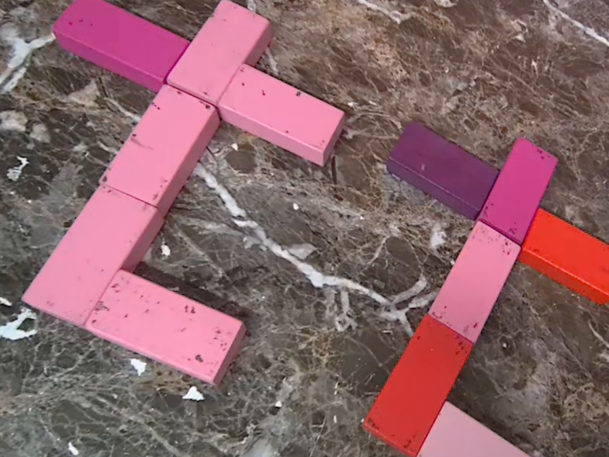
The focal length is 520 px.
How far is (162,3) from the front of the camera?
1.164 ft

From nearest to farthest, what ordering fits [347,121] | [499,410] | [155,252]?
[499,410] → [155,252] → [347,121]

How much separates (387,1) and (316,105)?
103mm

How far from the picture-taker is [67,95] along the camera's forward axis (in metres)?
0.332

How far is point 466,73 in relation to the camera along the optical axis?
337 millimetres

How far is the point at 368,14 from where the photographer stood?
0.354 meters

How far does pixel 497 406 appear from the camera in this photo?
25.8 cm

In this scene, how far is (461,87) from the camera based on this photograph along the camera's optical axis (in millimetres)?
333

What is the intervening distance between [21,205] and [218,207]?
89mm

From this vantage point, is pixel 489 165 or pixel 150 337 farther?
pixel 489 165

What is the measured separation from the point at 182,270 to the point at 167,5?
0.155 m

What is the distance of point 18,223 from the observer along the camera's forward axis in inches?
12.00

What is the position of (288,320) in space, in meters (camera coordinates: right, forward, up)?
(-0.006, 0.281, -0.044)

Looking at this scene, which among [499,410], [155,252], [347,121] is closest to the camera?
[499,410]

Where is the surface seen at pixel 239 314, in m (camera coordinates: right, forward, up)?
(-0.030, 0.284, -0.041)

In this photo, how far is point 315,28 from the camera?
0.349 metres

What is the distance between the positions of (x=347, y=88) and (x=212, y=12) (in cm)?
8.2

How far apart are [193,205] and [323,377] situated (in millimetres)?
109

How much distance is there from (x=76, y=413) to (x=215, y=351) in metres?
0.064

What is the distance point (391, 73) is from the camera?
0.337m

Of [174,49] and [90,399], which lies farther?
[174,49]

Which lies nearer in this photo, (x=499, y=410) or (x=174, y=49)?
(x=499, y=410)

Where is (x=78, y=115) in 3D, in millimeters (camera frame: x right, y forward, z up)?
(-111, 327, 53)
